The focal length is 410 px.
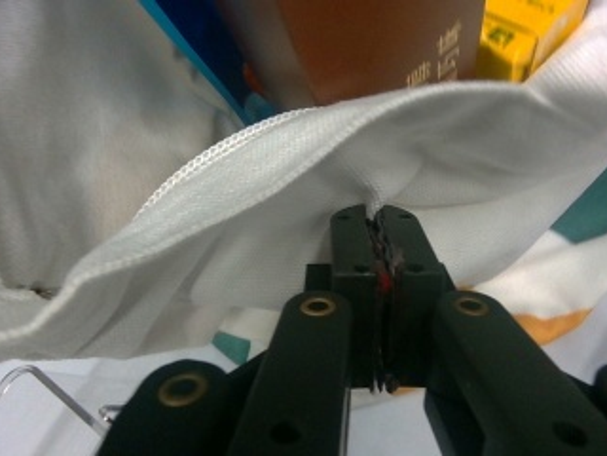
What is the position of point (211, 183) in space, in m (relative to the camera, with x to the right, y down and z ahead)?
(-0.019, -0.009, 0.087)

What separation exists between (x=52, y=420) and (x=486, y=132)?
0.274 meters

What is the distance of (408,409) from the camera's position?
0.187m

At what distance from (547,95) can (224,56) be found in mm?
112

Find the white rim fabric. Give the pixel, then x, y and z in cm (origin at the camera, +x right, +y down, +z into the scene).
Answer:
(243, 181), at (-1.2, -0.9, 8.5)

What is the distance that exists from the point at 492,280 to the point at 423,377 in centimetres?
11.6

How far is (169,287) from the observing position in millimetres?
104

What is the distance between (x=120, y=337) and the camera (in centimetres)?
11.1

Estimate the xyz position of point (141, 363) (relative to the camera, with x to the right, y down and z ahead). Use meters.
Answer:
(-0.092, 0.077, 0.240)

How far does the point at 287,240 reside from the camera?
11.5cm

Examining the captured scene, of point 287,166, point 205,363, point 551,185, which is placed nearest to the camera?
point 205,363

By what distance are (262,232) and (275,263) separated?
0.048 ft

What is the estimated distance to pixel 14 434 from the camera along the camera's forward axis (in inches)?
9.79

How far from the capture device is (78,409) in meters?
0.242

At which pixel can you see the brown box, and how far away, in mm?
(357, 42), 94 mm

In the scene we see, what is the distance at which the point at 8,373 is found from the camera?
26.5cm

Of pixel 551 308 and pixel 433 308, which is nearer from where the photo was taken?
pixel 433 308

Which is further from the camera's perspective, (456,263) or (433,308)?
(456,263)

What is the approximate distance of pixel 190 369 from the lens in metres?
0.062
